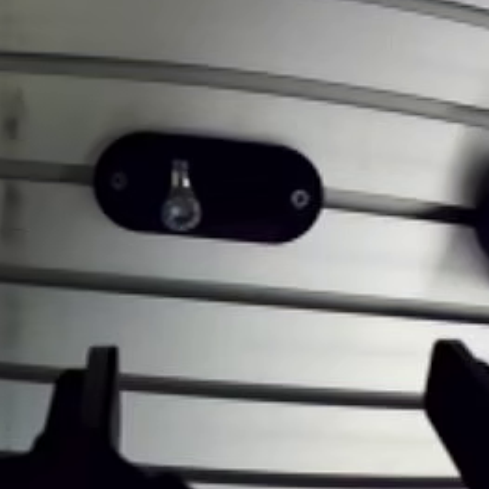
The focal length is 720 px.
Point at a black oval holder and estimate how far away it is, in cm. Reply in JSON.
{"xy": [253, 179], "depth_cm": 31.5}
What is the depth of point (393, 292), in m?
0.340
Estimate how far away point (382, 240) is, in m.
0.334
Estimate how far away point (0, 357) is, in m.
0.348
